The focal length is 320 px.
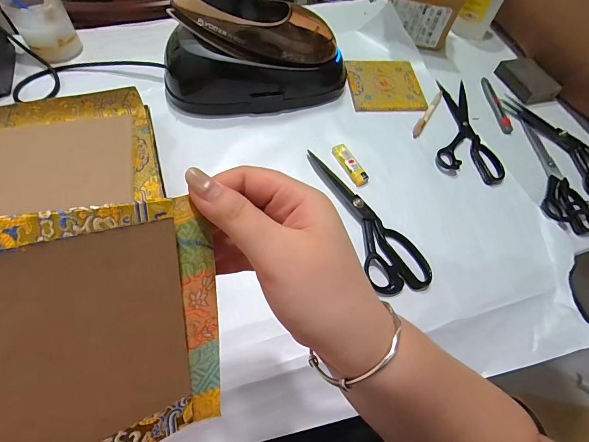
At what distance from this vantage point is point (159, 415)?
18.4cm

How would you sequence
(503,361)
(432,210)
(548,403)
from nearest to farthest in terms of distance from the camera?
(503,361) → (432,210) → (548,403)

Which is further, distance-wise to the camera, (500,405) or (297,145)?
(297,145)

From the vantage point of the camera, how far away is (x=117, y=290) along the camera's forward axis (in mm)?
158

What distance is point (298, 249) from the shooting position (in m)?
0.167

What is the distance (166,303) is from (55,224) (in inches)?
2.60

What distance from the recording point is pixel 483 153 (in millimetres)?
517

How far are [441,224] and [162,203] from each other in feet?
1.302

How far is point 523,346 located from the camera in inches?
15.47

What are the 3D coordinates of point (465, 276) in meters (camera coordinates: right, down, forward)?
(0.225, 0.073, 0.422)

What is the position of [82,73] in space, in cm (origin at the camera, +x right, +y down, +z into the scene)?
(-35.9, -25.0, 54.5)

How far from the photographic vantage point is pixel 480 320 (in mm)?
401

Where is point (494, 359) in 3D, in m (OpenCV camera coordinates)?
(0.239, 0.166, 0.383)

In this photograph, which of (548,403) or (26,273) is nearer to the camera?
(26,273)

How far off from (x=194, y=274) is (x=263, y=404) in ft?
0.739

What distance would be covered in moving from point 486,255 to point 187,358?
406mm

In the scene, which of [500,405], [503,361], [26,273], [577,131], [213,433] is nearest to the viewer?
[26,273]

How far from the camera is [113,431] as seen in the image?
16.9 centimetres

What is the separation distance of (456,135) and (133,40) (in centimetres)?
62.3

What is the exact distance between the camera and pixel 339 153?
49.8cm

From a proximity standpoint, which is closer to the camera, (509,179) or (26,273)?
(26,273)

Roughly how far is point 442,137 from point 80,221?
1.741 feet

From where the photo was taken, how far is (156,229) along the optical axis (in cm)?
16.1
